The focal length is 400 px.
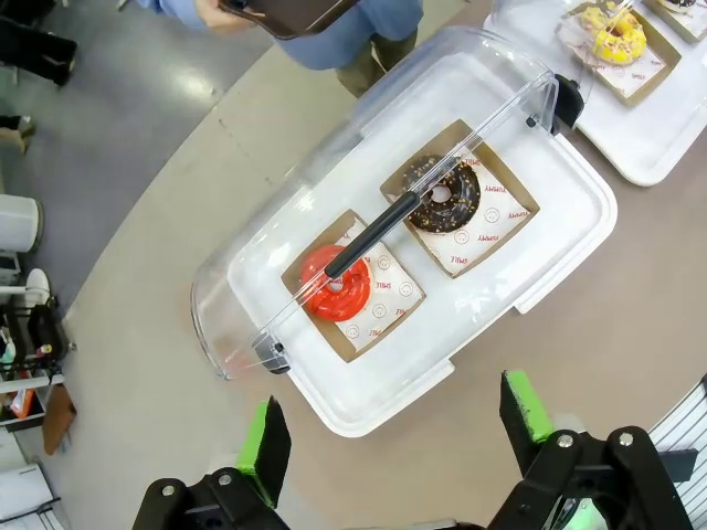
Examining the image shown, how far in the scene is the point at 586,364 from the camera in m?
0.420

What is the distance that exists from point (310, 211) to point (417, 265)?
154 mm

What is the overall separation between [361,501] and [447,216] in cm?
40.7

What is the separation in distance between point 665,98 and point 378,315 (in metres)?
0.489

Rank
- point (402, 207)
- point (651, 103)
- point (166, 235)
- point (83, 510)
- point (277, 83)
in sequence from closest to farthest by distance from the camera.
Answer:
1. point (402, 207)
2. point (651, 103)
3. point (277, 83)
4. point (166, 235)
5. point (83, 510)

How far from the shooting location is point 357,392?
501 millimetres

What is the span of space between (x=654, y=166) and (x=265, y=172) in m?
1.370

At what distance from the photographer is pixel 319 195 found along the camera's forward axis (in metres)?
0.515

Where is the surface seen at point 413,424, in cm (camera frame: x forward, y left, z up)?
(48.6, -8.0, -19.8)

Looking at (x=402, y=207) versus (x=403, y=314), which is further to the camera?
(x=403, y=314)

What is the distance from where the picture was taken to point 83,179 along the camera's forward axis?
6.727 feet

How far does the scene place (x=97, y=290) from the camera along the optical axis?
73.62 inches

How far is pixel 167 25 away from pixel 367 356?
2.347m

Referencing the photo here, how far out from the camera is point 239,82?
159.1 cm

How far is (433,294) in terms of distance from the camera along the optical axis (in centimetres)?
47.5

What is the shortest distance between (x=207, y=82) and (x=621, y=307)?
192.2 cm

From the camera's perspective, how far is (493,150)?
42.9 centimetres

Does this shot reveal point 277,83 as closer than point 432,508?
No

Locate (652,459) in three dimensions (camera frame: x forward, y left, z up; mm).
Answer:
(70, -74, -46)

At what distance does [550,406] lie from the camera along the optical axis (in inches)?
16.99

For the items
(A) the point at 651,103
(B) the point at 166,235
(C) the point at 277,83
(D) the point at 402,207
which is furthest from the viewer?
(B) the point at 166,235

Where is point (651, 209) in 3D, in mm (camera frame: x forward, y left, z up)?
(394, -371, 76)

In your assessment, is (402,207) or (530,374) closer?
(402,207)
